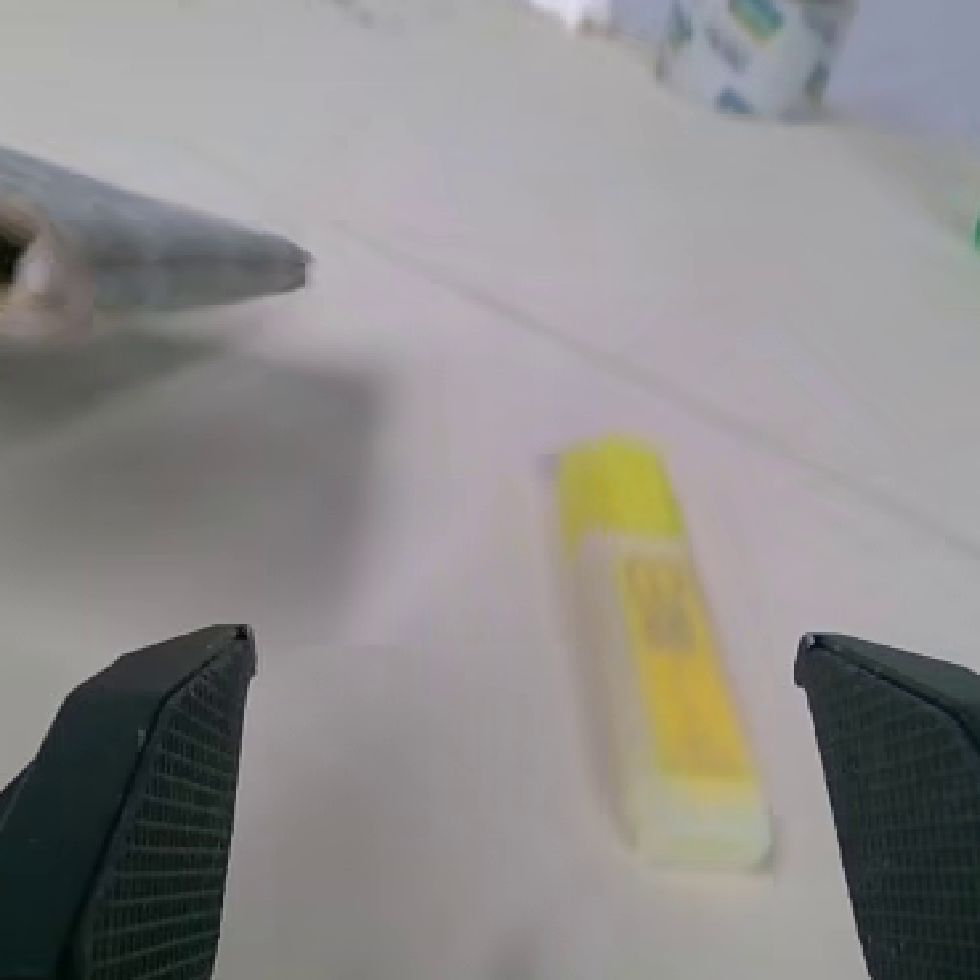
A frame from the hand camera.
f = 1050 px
Measured across, the highlighter comes to 0.028 metres.
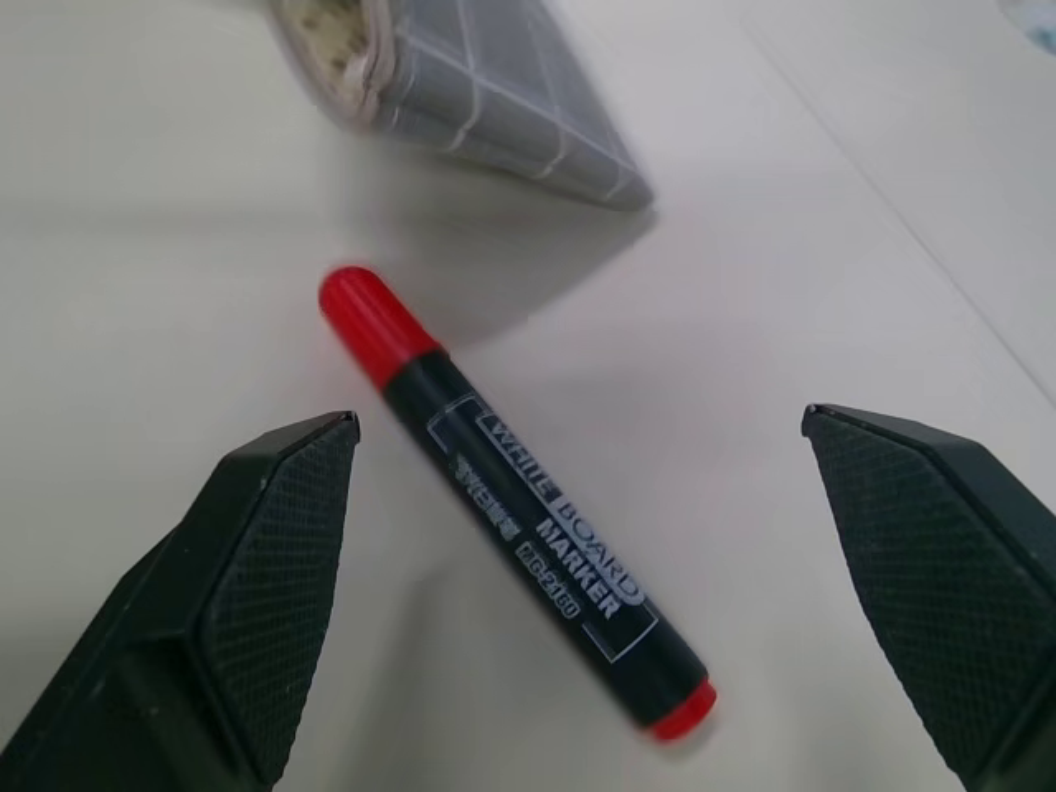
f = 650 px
Measured across, the red marker comes to 0.017 metres.
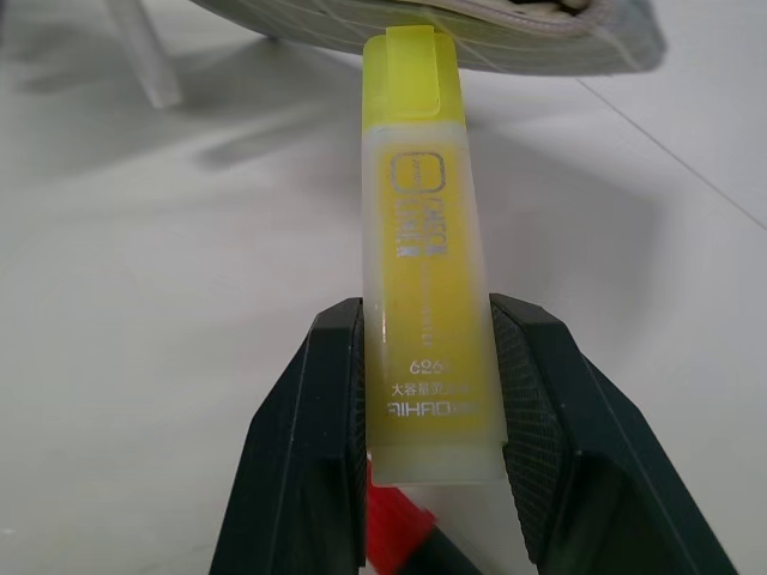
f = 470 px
Measured across, the yellow highlighter comes to 0.023 metres.
